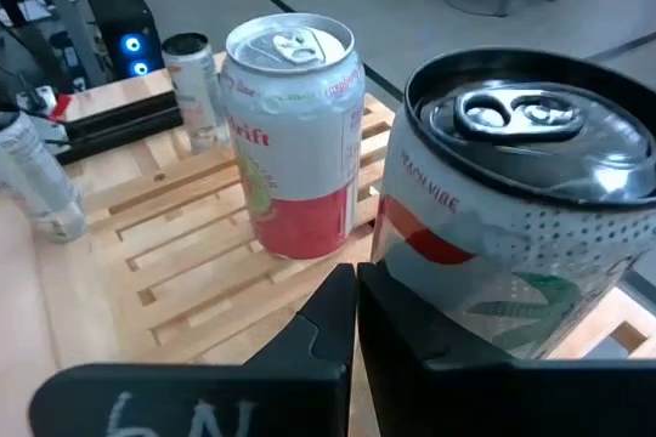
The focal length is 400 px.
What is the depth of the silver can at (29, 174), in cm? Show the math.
Physical span ≈ 5.5 cm
Endpoints: (10, 192), (52, 154)
Span in the image = √((52 - 10)² + (192 - 154)²) = 57 px
Distance from the camera = focal length × physical span / span in the image = 400 × 5.5 / 57 = 38.6 cm
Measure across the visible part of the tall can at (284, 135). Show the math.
Physical span ≈ 5.8 cm
Endpoints: (232, 135), (360, 135)
Span in the image = 360 - 232 = 128 px
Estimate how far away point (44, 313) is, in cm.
40.1
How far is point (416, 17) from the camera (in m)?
2.814
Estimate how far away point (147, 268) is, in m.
0.237
